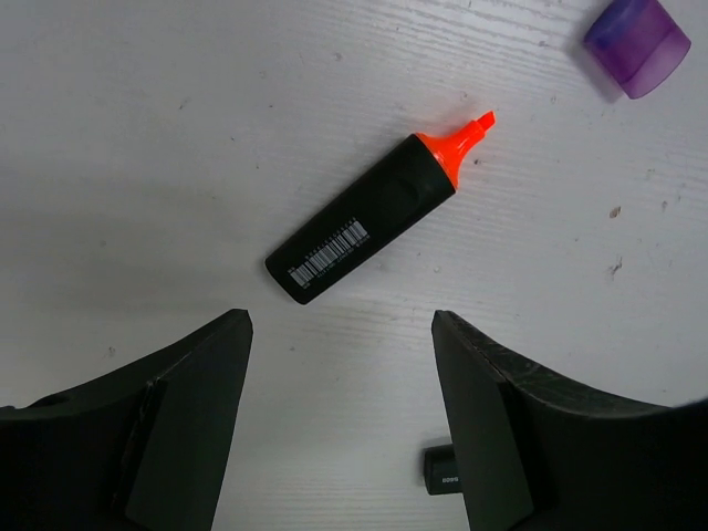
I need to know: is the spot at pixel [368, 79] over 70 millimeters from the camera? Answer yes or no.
Yes

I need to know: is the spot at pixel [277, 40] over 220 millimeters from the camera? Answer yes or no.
No

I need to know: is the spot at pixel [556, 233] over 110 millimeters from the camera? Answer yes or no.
Yes

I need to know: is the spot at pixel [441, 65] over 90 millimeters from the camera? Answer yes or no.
Yes

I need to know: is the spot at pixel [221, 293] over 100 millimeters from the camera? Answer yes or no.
Yes

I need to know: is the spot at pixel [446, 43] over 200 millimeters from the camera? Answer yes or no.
No

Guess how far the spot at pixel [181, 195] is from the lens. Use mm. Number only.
157

